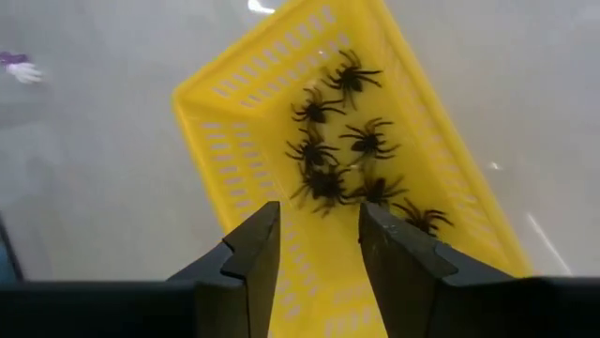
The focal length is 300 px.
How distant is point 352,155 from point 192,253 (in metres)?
0.144

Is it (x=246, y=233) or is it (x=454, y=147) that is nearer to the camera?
(x=246, y=233)

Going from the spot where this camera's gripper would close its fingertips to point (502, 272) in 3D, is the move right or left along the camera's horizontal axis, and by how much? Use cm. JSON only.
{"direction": "right", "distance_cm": 3.2}

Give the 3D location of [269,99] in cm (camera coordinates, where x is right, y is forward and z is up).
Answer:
(-1.8, 19.4, 4.3)

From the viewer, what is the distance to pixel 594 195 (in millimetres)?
142

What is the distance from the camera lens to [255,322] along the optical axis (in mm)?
67

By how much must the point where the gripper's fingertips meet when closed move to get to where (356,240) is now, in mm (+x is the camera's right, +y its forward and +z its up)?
(24, 71, -25)

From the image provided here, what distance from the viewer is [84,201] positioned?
10.95 inches

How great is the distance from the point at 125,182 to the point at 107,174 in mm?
23

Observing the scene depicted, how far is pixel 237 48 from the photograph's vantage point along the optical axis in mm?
147

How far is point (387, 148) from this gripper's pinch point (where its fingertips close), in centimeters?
8.0

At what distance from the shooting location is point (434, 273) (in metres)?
0.062

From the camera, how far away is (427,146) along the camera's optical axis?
16.3 centimetres

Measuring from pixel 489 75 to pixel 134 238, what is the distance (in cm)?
27.9

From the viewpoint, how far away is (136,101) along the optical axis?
250 mm

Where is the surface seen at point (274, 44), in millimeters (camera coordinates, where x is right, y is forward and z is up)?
(-12, 153, 61)

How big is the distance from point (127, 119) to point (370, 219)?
238 mm

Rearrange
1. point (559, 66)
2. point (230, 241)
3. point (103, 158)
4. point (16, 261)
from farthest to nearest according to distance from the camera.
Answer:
point (16, 261) → point (103, 158) → point (559, 66) → point (230, 241)

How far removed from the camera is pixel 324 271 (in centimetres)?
18.6

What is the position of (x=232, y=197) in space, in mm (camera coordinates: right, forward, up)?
(-35, 162, -16)

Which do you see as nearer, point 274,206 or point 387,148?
point 274,206

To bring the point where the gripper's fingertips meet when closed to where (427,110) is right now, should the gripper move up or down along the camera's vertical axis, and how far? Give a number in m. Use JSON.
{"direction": "up", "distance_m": 0.041}

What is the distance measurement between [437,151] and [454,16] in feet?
0.240

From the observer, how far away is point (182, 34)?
22.9cm

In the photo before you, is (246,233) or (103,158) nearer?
(246,233)

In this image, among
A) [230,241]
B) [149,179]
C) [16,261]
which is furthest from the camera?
[16,261]
